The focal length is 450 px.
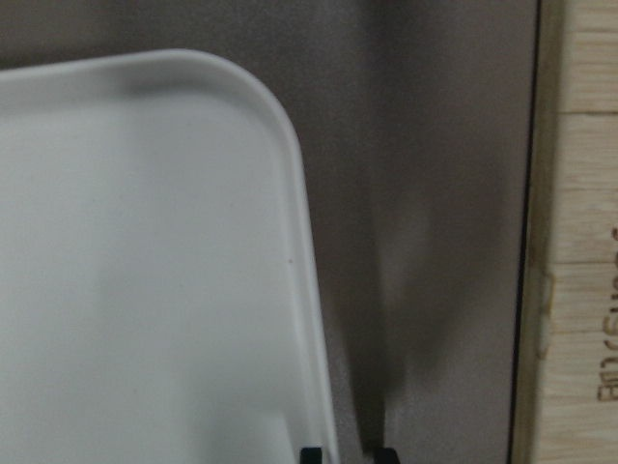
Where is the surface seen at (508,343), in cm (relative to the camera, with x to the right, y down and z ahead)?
(7.0, 4.0, 15.8)

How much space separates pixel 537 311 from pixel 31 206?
167 millimetres

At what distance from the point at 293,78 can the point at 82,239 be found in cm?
8.5

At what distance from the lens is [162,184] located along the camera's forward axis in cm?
14.4

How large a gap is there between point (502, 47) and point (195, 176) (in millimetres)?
107

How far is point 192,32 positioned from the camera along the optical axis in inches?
5.41

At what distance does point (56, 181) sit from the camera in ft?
0.466

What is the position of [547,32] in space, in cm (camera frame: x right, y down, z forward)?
(7.3, -6.1, 13.6)

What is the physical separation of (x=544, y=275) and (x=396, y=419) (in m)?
0.071

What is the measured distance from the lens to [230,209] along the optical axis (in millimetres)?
146

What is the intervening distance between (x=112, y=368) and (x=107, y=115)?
0.275 ft

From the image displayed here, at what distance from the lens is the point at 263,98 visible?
13.9 cm

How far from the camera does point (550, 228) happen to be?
0.450 ft

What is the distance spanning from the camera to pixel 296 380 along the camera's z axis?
155 millimetres

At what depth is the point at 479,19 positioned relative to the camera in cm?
14.1

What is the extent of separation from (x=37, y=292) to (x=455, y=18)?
161 millimetres

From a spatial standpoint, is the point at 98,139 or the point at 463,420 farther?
the point at 463,420

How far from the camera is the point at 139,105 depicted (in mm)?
140

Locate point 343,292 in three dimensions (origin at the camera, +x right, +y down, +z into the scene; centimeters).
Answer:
(1.1, 2.1, 15.2)
